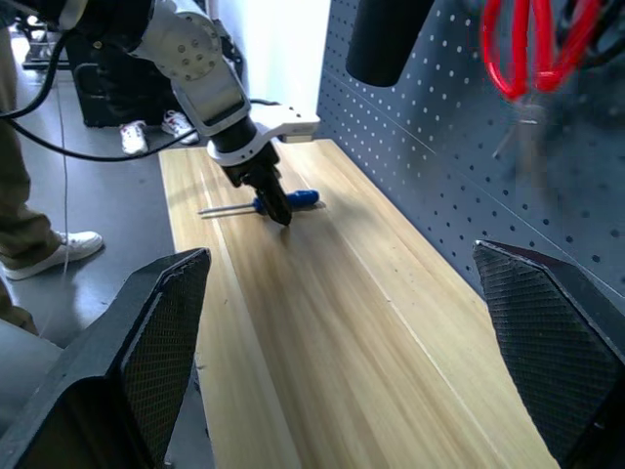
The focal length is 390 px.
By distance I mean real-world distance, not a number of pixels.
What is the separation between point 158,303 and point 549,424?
79mm

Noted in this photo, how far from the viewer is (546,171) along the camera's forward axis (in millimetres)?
316

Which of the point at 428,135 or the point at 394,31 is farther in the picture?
the point at 428,135

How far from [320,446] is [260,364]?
0.077m

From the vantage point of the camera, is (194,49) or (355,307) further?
(355,307)

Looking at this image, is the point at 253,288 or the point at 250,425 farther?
the point at 253,288

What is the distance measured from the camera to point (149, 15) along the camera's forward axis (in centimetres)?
27.4

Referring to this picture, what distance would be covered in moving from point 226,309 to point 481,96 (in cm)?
31.5

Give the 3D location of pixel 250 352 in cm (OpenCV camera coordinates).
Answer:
(-4.6, 9.9, 31.6)

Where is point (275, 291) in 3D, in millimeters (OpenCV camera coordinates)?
(-29, 58, 373)

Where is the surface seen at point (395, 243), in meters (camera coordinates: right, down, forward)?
(0.107, 0.014, 0.456)

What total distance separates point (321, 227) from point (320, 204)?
50 mm

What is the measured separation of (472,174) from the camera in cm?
39.3

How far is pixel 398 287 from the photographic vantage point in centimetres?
39.8

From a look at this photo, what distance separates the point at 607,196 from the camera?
0.904ft

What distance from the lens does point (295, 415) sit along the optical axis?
0.278m

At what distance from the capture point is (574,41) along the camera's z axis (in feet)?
0.789

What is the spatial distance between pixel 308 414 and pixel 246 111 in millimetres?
270

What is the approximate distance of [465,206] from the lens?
40.9 centimetres

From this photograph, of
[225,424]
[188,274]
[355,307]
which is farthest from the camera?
[355,307]

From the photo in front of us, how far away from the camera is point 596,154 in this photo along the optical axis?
278 mm

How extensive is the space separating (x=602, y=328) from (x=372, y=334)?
0.294 meters

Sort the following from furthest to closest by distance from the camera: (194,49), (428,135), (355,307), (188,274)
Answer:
(428,135) > (355,307) > (194,49) > (188,274)
